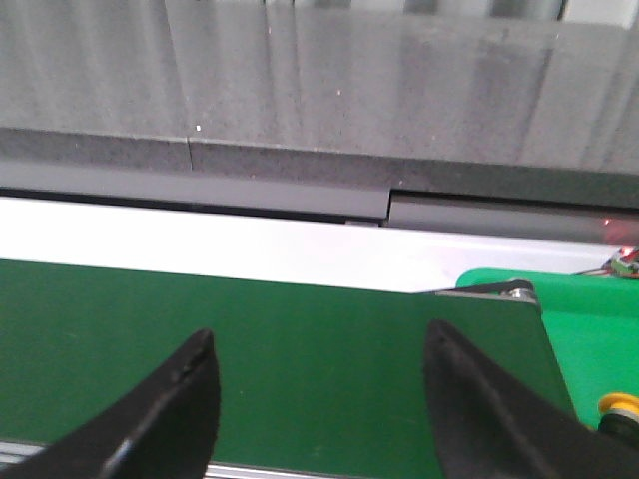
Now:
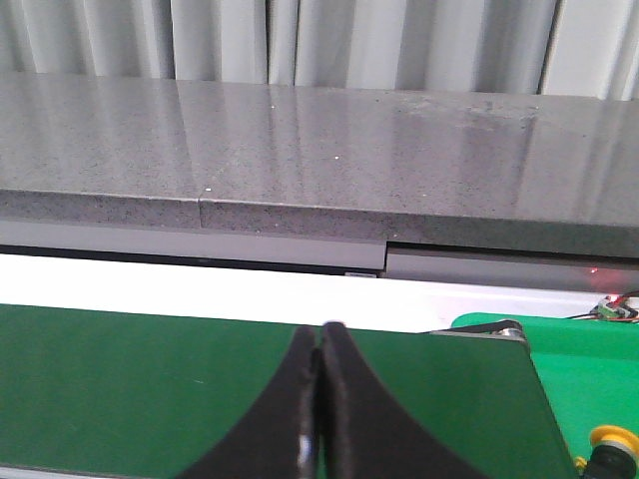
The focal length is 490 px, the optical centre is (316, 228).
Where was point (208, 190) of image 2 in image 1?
[198, 128]
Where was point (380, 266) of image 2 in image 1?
[383, 215]
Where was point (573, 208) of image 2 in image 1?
[594, 154]
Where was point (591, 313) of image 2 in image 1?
[603, 268]
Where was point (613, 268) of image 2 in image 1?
[630, 220]
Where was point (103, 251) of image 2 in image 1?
[88, 193]
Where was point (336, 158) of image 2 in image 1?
[339, 92]
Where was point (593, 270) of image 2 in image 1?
[608, 221]
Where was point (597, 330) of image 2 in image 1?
[610, 288]
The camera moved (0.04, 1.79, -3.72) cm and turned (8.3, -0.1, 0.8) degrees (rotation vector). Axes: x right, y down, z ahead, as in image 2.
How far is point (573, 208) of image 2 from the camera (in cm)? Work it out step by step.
Same point in image 1: (594, 154)
Lens distortion: small
Without the rotation = (594, 154) rotated by (-8.3, 0.1, -0.8) degrees = (591, 222)
Shift in x = 591 - 573 = 18 px
Pixels from centre = 591 - 316 = 275 px
Depth = (focal length * move right - pixels from centre * move ahead) / shift = (490 * 0.04 - 275 * (-3.72)) / 18 = (19.6 - (-1023)) / 18 = 1042.6 / 18 = 57.9 cm
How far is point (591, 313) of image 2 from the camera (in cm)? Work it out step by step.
Same point in image 1: (603, 268)
Lens distortion: small
Without the rotation = (603, 268) rotated by (-8.3, 0.1, -0.8) degrees = (612, 337)
Shift in y = 337 - 313 = 24 px
Pixels from centre = 337 - 228 = 109 px
Depth = (focal length * move down - pixels from centre * move ahead) / shift = (490 * 1.79 - 109 * (-3.72)) / 24 = (877.1 - (-405.48)) / 24 = 1282.58 / 24 = 53.4 cm
